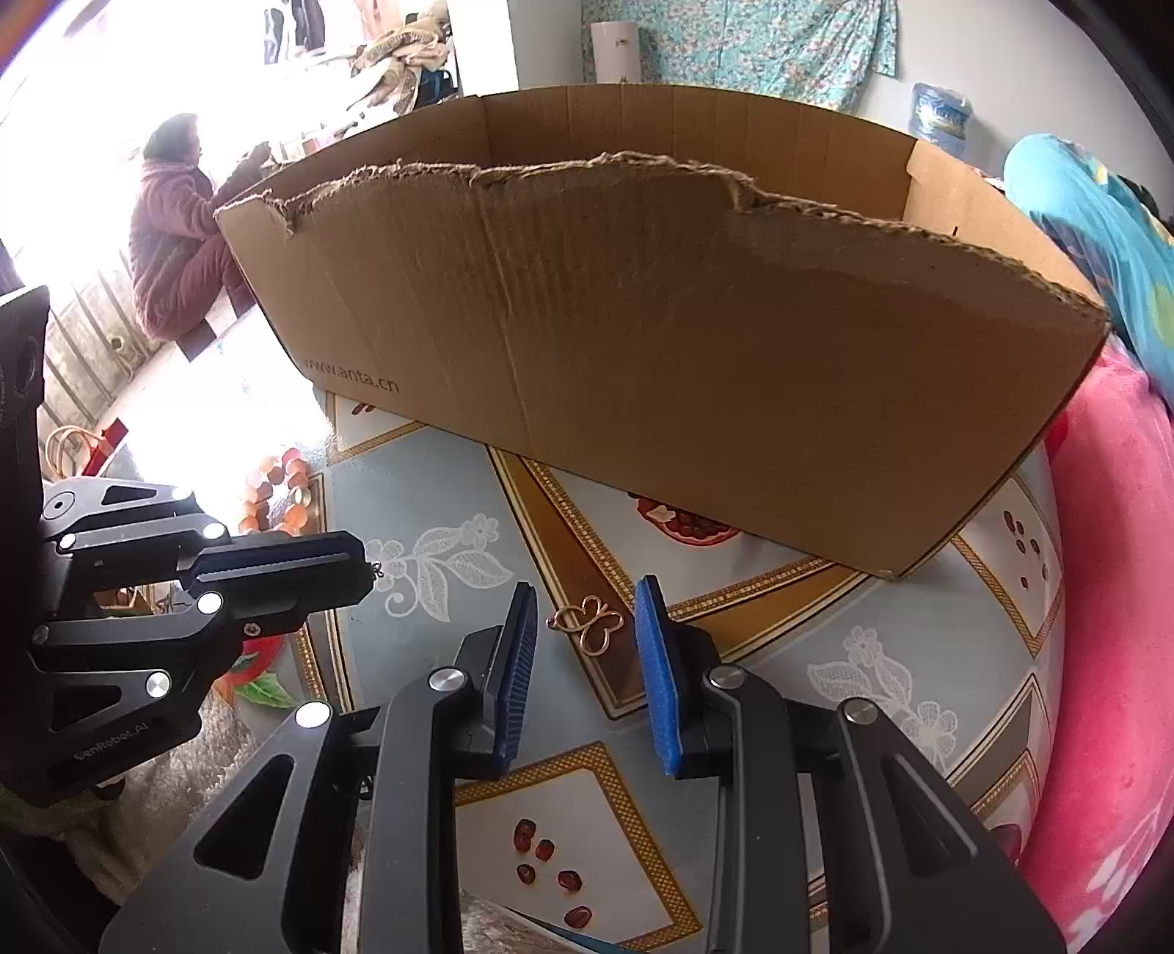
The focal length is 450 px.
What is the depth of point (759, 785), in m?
0.052
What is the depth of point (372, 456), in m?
0.181
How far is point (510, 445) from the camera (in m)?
0.168
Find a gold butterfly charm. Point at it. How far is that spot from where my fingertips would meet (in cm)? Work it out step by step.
Where the fingertips would meet: at (585, 609), depth ≈ 12.9 cm
Gold butterfly charm: at (572, 621), depth ≈ 13.4 cm
Forward = object depth − fingertip depth = 13.4 − 12.9 = 0.5 cm
Right of the fingertips ≈ -0.4 cm
Down from the fingertips ≈ 0.5 cm
Total distance = √(forward² + right² + down²) = √(0.5² + (-0.4)² + 0.5²) = 0.8 cm
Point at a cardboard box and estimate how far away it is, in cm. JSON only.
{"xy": [813, 376], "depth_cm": 8.6}
